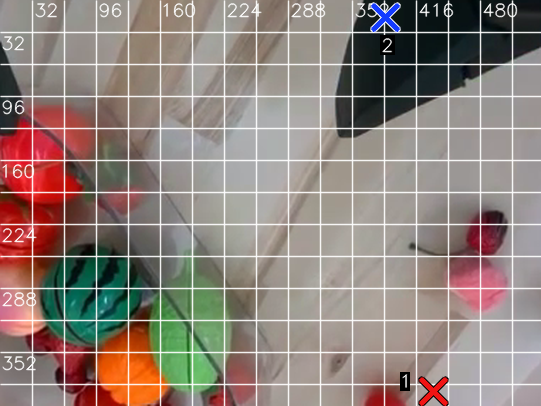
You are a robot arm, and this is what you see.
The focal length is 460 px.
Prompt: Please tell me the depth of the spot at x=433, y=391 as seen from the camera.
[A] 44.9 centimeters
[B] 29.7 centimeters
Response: B

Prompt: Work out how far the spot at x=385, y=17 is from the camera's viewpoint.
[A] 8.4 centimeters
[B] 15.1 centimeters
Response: A

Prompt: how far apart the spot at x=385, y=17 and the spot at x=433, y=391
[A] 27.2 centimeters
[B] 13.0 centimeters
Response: A

